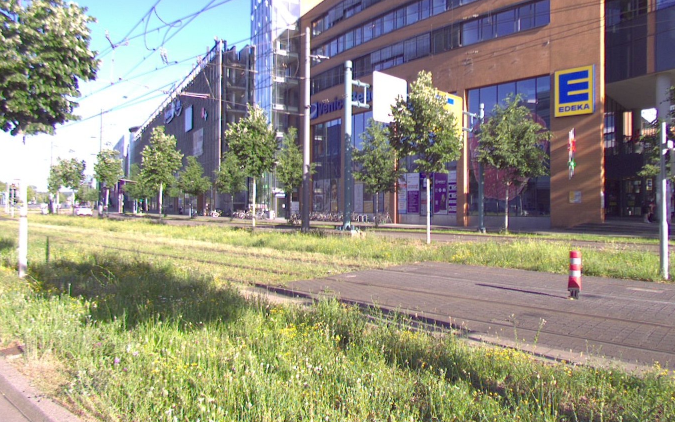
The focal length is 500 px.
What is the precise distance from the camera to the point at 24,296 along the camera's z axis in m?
7.11

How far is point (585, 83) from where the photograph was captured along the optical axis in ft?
101

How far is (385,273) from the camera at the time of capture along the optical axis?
12058 millimetres

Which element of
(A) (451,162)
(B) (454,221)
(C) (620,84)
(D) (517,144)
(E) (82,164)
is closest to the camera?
(A) (451,162)

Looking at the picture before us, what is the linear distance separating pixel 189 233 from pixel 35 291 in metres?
19.3

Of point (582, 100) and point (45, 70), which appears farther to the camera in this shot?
point (582, 100)

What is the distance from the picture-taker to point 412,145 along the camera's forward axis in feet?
58.0

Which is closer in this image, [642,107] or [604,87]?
[604,87]

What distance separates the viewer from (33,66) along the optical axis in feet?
28.0

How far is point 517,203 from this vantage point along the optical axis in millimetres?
34636

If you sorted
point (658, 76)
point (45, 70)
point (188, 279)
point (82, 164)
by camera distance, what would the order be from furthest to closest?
point (82, 164) > point (658, 76) > point (188, 279) > point (45, 70)

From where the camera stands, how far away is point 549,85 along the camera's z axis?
3246 cm

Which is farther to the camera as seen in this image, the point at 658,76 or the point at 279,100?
the point at 279,100

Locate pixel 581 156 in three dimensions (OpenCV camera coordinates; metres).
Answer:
(15.83, -3.40, 31.11)

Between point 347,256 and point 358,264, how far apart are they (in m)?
2.14

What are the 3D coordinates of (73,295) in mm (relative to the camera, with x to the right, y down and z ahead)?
(-4155, 1298, 8281)

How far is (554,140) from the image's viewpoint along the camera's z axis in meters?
32.4

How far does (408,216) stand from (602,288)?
109ft

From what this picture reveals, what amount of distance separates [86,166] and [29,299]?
48.9 m

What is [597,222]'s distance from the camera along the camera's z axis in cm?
3051

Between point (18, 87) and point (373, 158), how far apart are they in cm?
2734

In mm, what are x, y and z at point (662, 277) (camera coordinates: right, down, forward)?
(7103, 1426, 10455)

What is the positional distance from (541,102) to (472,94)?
5.22 meters
